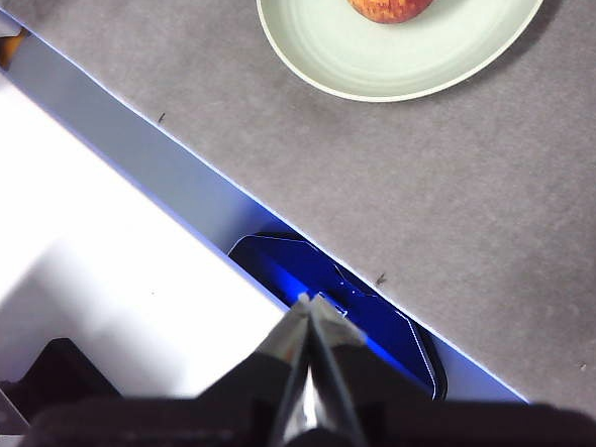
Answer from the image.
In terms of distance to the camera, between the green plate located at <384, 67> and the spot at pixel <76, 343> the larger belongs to the spot at pixel <76, 343>.
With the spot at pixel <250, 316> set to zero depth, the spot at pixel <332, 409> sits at -10.6 inches.
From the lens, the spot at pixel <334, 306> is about 35.5 inches away.
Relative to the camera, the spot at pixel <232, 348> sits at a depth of 14.0 inches.
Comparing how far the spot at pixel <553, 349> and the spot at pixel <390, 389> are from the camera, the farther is the spot at pixel <553, 349>.
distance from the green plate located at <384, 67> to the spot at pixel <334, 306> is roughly 25.3 inches
